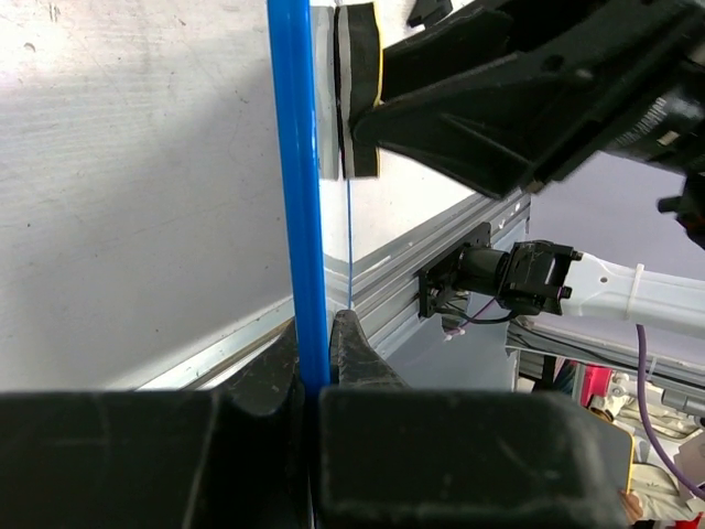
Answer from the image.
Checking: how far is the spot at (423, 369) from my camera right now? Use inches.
23.3 in
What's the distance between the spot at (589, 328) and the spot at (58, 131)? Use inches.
33.0 in
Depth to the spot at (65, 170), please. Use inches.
8.3 in
